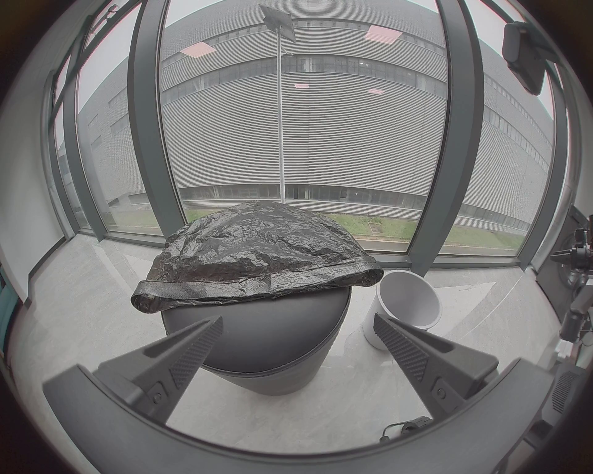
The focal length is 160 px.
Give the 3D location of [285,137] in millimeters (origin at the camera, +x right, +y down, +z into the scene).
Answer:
(-50, -432, 617)

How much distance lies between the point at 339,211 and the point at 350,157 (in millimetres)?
266

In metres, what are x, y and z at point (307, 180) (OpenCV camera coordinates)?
(0.049, -0.266, 0.716)

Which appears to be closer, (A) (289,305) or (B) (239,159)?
(A) (289,305)

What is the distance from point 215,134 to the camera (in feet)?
2.007

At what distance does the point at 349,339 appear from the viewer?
0.530 meters

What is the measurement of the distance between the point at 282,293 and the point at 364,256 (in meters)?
0.125

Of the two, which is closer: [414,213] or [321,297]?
[321,297]

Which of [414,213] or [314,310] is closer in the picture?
[314,310]

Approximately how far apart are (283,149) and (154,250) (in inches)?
45.30

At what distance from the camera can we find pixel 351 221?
809 millimetres

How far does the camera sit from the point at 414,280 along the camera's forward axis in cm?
47.9

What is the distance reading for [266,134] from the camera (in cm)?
60.9

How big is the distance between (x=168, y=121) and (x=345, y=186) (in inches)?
37.99

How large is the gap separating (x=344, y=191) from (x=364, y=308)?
0.542 metres

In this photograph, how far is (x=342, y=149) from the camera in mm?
620

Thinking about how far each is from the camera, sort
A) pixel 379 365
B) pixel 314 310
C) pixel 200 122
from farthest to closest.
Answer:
pixel 200 122, pixel 379 365, pixel 314 310

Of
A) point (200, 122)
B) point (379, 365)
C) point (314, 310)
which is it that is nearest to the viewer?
point (314, 310)

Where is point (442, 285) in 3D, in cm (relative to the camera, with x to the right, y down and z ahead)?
(81.0, 26.7, 68.2)

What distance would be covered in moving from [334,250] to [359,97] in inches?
26.62

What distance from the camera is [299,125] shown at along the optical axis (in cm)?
58.0

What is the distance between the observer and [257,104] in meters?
0.537

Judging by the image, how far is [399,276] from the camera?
49.9 centimetres
